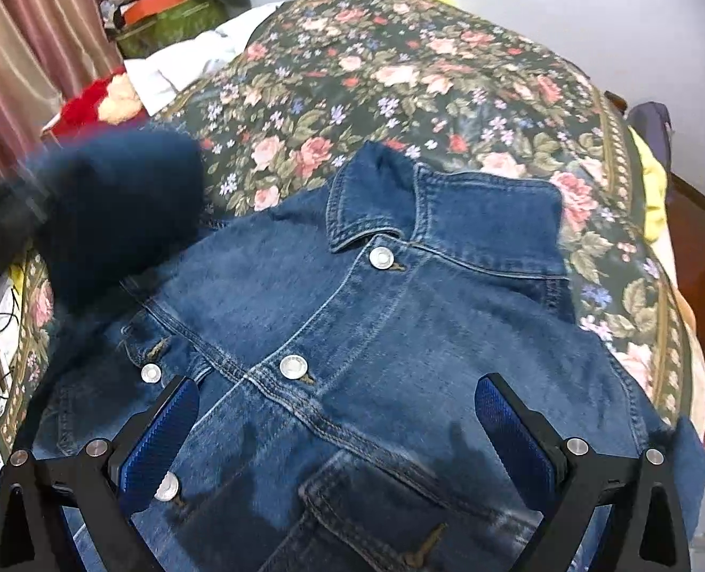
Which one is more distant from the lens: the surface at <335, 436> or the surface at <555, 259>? the surface at <555, 259>
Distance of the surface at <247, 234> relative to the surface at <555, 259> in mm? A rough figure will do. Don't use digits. two hundred fifty-five millimetres
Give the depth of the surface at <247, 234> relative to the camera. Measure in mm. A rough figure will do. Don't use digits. two hundred eighty-five millimetres
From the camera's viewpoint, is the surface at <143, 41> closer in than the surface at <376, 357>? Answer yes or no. no
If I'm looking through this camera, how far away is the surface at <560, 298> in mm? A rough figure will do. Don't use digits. one hundred ninety-two millimetres
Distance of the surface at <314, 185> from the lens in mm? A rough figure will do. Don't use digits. three hundred seventeen millimetres
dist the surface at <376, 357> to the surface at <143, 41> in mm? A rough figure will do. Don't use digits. one thousand seven hundred sixty-two millimetres
